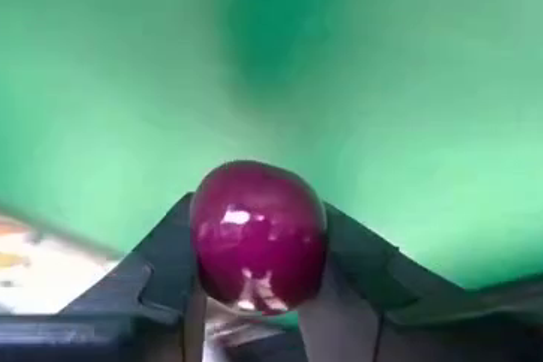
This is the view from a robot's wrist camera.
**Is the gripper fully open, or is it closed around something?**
Closed around something

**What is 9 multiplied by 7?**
63

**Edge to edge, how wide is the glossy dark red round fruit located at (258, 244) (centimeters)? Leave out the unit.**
2.2

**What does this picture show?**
A shiny, round, dark purplish-red object is held between the dark jaws of a gripper in front of a blurry green background.

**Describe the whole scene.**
Two dark gripper jaws reach in from the bottom of the view and hold a glossy, round, purplish-red object that looks like a fruit. Behind it is a blurry green surface with a darker green patch near the top. A bright, pale area with some out-of-focus details is visible at the lower left.

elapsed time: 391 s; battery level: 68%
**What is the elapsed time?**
391 s

